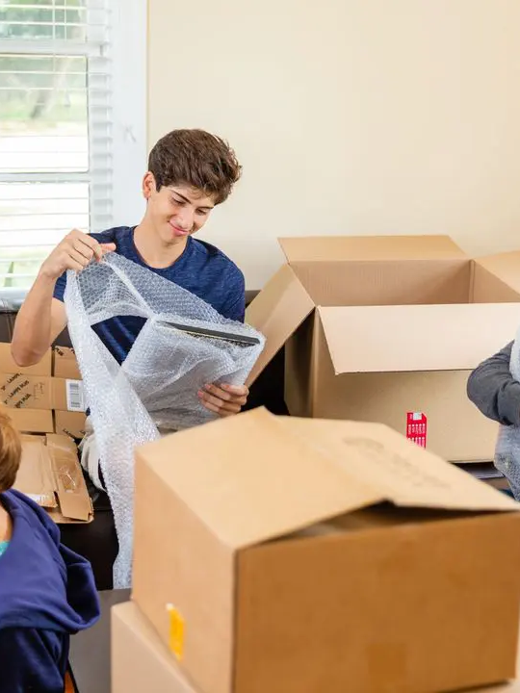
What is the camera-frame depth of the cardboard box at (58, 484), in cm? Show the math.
Edge pixels: (58, 434), (58, 523)
Actual size across the line of sight ≈ 21.2 cm
Size in pixels = 523 - 434 = 89 px
Focal length ≈ 1060 px
Depth = focal length × actual size / size in pixels = 1060 × 21.2 / 89 = 252.5 cm
